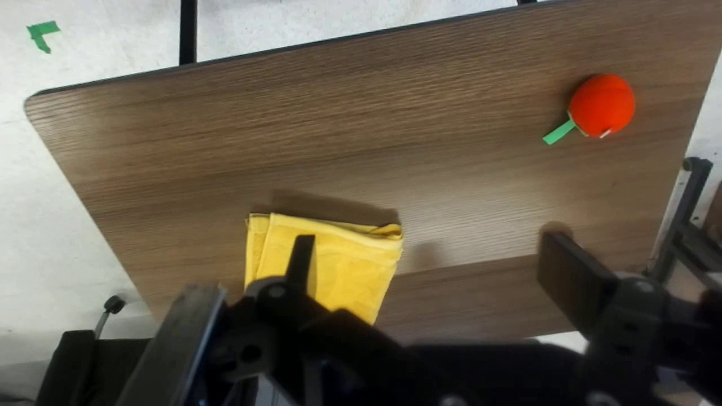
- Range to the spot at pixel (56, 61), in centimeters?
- 112.0 cm
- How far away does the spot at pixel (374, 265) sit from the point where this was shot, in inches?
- 19.1 in
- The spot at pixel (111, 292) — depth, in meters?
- 1.617 m
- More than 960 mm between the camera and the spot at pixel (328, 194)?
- No
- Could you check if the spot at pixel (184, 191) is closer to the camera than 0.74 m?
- Yes
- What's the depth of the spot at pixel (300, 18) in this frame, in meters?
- 1.047 m
